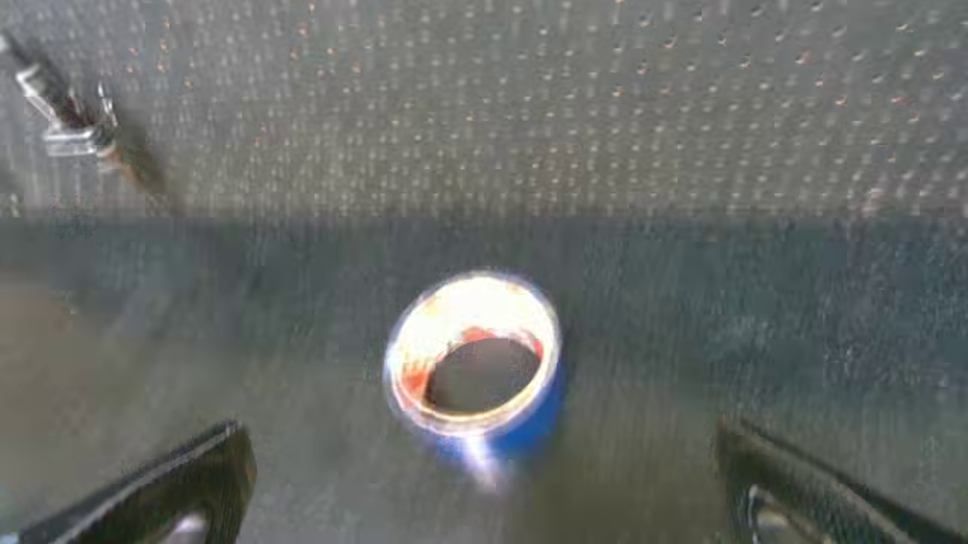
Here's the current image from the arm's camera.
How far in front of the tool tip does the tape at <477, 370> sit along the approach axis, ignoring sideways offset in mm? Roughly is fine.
163 mm
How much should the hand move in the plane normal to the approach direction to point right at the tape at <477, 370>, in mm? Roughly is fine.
6 mm left, 118 mm down
